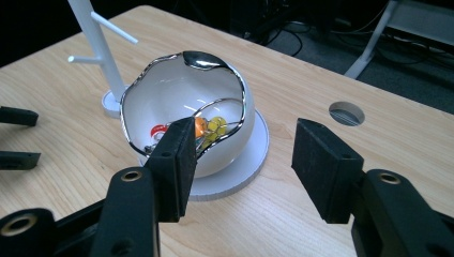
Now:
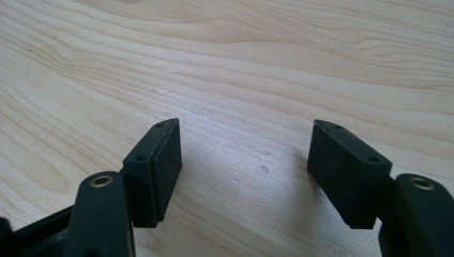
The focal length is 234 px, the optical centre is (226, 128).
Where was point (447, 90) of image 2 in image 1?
out of view
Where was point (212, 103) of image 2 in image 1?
out of view
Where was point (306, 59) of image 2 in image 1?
out of view
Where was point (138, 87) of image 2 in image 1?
out of view
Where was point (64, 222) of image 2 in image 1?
on the gripper
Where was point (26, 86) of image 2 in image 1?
out of view
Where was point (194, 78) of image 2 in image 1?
out of view
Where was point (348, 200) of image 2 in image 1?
on the gripper
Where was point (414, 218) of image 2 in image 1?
on the gripper
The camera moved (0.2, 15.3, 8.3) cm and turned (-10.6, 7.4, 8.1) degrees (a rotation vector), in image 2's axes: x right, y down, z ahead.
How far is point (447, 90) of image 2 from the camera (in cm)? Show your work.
Same point in image 1: out of view, so can't triangulate
Depth ~ 13.0 cm
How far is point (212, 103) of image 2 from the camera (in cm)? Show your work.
Same point in image 1: out of view, so can't triangulate
Depth ~ 12.5 cm
